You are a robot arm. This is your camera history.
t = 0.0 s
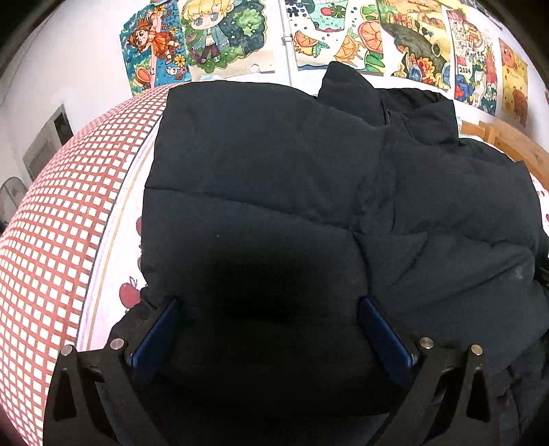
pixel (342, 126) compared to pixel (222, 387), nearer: Pixel (222, 387).
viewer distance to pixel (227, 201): 0.11 meters.
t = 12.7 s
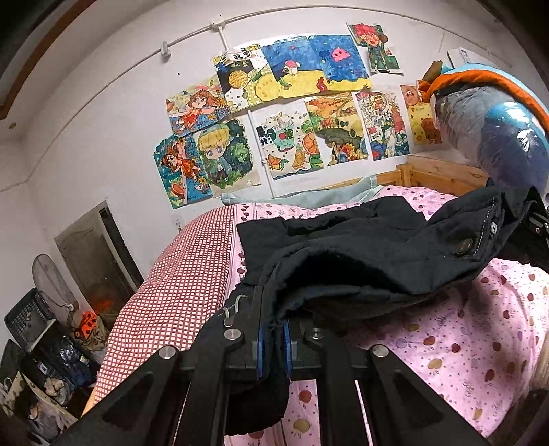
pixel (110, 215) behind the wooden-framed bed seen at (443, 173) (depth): 0.43 meters.
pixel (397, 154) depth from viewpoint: 0.96 meters.
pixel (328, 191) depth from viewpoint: 0.93 meters.
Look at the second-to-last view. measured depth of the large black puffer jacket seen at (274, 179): 0.12 meters.
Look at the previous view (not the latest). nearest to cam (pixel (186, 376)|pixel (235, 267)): Pixel (186, 376).
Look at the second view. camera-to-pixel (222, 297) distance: 0.40 meters.
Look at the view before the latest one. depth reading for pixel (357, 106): 0.20 meters.
